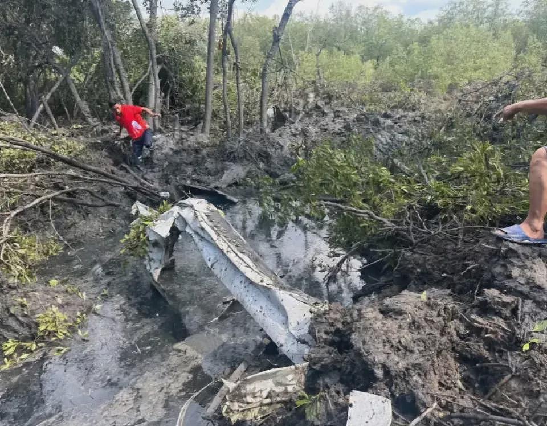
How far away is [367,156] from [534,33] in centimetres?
2578

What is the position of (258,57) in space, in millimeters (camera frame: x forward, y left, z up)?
(21109, 720, 7402)

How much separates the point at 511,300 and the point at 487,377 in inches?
20.0

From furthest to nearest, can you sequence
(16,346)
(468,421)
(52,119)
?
(52,119) → (16,346) → (468,421)

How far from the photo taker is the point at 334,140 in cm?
990

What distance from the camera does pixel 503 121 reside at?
138 inches

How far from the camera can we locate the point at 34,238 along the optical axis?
21.2 ft

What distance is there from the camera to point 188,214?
14.2 ft

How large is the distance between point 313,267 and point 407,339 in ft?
10.7

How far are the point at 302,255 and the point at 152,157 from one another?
199 inches

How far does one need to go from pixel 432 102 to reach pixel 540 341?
12217 mm

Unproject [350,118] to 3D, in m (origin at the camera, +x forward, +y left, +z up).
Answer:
(12.31, -2.13, 2.62)

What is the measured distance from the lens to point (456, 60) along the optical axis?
1708cm

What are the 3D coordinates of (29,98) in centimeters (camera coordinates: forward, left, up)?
(1312, 722, 338)

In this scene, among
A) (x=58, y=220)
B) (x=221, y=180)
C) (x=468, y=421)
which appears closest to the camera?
(x=468, y=421)

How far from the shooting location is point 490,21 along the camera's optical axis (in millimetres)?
33344

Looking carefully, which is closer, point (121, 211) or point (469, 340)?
point (469, 340)

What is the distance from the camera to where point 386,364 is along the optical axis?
2.52m

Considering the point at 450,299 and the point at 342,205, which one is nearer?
the point at 450,299

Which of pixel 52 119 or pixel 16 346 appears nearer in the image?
pixel 16 346

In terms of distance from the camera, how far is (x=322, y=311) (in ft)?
10.1

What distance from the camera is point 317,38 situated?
134 ft

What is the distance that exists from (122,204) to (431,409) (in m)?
6.81
